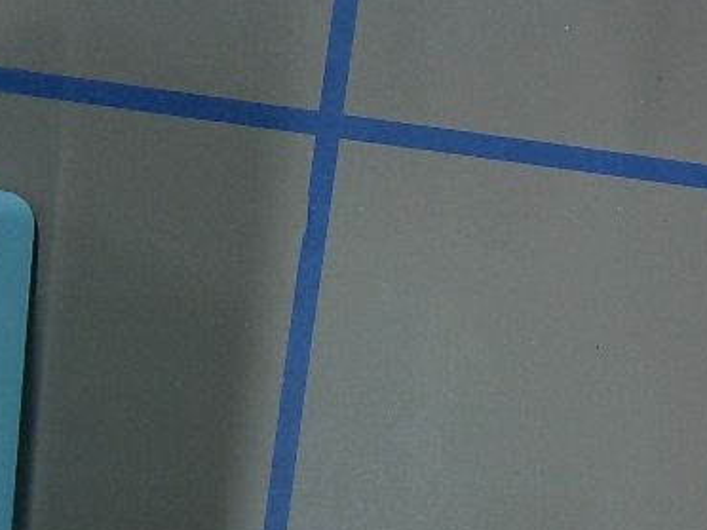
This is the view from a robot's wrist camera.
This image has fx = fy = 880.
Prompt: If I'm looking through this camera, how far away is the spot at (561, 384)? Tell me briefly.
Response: From the lens, the spot at (561, 384) is about 37.7 centimeters away.

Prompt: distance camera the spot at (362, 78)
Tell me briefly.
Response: Looking through the camera, the spot at (362, 78) is about 37.1 centimeters away.

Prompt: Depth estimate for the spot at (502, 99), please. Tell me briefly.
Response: In camera coordinates, the spot at (502, 99) has a depth of 36.8 centimeters.

